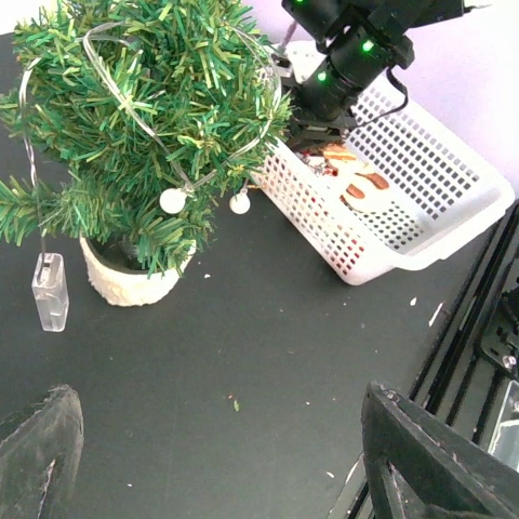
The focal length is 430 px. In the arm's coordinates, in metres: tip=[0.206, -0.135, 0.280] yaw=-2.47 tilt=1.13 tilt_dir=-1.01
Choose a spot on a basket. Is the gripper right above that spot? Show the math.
Basket: at (329, 222)
Going straight down, the gripper lands: below the image
Error right in the image: about 0.166 m
Error up in the image: about 0.289 m
Image right, in the arm's axes = (cos(yaw), sin(yaw)) = (cos(-2.47), sin(-2.47)) = (-0.783, -0.622)
Image up, in the arm's axes = (-sin(yaw), cos(yaw)) = (0.622, -0.783)
Move = error right * image right + error up * image up = 0.166 * (-0.783, -0.622) + 0.289 * (0.622, -0.783) = (0.050, -0.330) m
New position = tip + move = (0.206, -0.135) + (0.050, -0.330) = (0.256, -0.465) m
Length of the move = sqrt(0.050^2 + (-0.330)^2) = 0.334 m
Lined up (within 0.02 m)? 0.334 >= 0.02, so no
